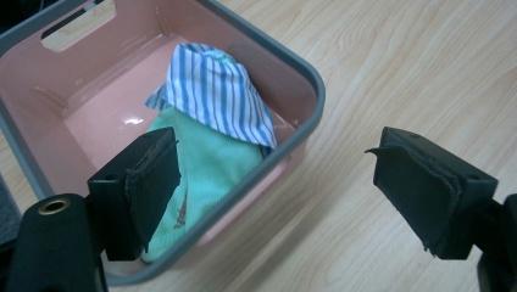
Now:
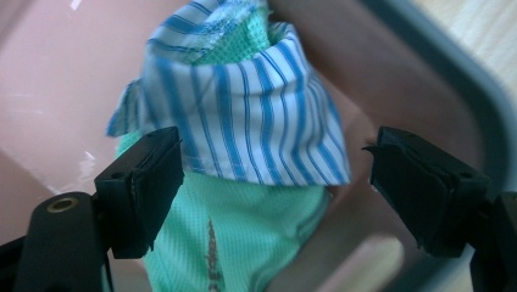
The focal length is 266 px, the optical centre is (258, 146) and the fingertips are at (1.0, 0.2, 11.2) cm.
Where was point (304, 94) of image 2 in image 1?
[244, 87]
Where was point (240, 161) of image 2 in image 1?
[209, 114]
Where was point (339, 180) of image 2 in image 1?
[267, 144]
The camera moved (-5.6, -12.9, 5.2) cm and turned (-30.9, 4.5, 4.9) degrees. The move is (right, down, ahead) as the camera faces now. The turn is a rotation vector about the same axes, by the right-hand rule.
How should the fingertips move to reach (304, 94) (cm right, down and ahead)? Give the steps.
Match in image 1: (244, 87)
Lens distortion: small
Corrected for the turn = (244, 87) rotated by (30.9, -4.5, -4.9) degrees = (199, -104)
Shift in y = -104 - 94 = -198 px
Pixels from centre = -104 - 146 = -250 px
Depth = (focal length · move down - pixels from centre · move ahead) / shift = (266 · (-12.9) - (-250) · 5.2) / (-198) = (-3431.4 - (-1300)) / (-198) = -2131.4 / (-198) = 10.8 cm
Right of the camera = (x - centre x) · depth / focal length = (304 - 258) · 10.8 / 266 = 1.9 cm
Down from the camera = (y - centre y) · depth / focal length = (94 - 146) · 10.8 / 266 = -2.1 cm
From the fingertips = (right, down, depth) - fingertips = (1.9, -2.1, 10.8) - (1.0, 0.2, 11.2) = (0.9, -2.3, -0.4) cm
If I closed now, would that point be between the fingertips? no
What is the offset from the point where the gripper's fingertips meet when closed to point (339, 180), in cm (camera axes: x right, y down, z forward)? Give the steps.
Match in image 1: (267, 144)
Lens distortion: small
Corrected for the turn = (267, 144) rotated by (30.9, -4.5, -4.9) degrees = (238, -16)
Shift in y = -16 - 180 = -196 px
Pixels from centre = -16 - 146 = -162 px
Depth = (focal length · move down - pixels from centre · move ahead) / shift = (266 · (-12.9) - (-162) · 5.2) / (-196) = (-3431.4 - (-842.4)) / (-196) = -2589 / (-196) = 13.2 cm
Right of the camera = (x - centre x) · depth / focal length = (339 - 258) · 13.2 / 266 = 4.0 cm
Down from the camera = (y - centre y) · depth / focal length = (180 - 146) · 13.2 / 266 = 1.7 cm
From the fingertips = (right, down, depth) - fingertips = (4.0, 1.7, 13.2) - (1.0, 0.2, 11.2) = (3.0, 1.5, 2.0) cm
If I closed now, would that point be between the fingertips? no
